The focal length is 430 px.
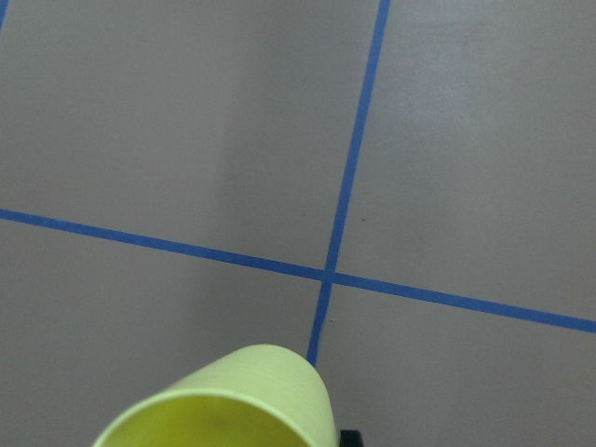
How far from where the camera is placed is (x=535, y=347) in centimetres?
36.7

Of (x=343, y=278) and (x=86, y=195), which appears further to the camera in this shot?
(x=86, y=195)

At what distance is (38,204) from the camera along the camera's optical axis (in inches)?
16.77

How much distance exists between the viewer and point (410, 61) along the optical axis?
0.403 meters

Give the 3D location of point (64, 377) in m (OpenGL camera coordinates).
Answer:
(-0.221, -0.148, -0.406)

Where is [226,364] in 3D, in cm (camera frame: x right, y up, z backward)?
(-2.1, -4.2, -12.6)

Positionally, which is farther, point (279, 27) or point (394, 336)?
point (279, 27)

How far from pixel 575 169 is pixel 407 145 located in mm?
148

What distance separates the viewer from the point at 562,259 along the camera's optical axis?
372 millimetres

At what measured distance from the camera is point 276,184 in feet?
1.326

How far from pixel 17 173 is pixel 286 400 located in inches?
17.30

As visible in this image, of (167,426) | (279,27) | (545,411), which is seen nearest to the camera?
(167,426)

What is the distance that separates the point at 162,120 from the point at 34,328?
0.236 meters

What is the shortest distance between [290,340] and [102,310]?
18.1 cm

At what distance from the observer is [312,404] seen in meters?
0.117

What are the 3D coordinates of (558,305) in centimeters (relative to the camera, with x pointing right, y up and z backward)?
(22.4, -7.2, -36.9)

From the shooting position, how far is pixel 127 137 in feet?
1.390

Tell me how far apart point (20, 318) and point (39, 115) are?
8.00 inches

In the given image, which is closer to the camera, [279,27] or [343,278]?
[343,278]

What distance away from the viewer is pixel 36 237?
422 millimetres

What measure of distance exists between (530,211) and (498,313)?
0.307 ft

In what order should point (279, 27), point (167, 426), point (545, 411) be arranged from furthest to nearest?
1. point (279, 27)
2. point (545, 411)
3. point (167, 426)

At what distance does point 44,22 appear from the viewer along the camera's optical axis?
1.462ft
